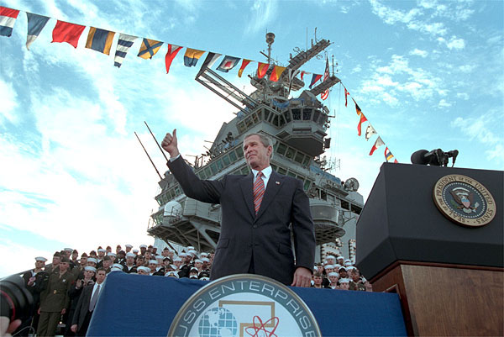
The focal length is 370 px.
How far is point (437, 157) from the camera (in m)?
2.367
